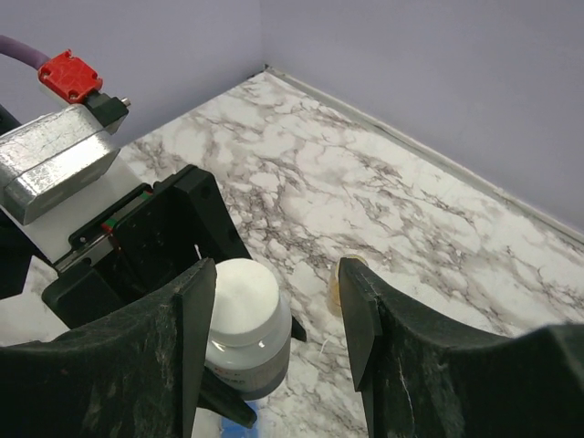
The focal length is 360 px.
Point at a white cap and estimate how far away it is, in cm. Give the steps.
Pixel: (246, 291)
Edges: (241, 345), (250, 260)
Size in pixels = sqrt((250 - 241)^2 + (345 - 260)^2) = 85 px
Actual size: about 4.0 cm
Depth = focal length * actual size / size in pixels = 360 * 4.0 / 85 = 16.9 cm
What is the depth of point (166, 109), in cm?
76.7
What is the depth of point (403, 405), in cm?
7.0
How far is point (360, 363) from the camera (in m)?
0.107
